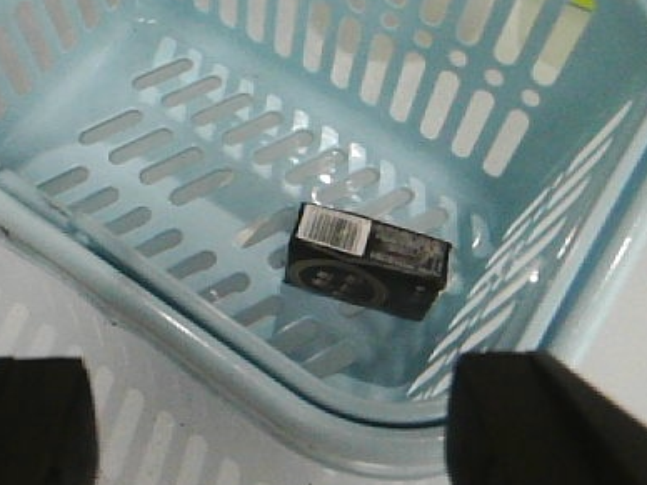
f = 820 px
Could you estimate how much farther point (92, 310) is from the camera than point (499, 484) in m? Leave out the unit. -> 0.326
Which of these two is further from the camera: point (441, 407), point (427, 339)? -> point (427, 339)
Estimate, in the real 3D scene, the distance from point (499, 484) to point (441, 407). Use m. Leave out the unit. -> 0.132
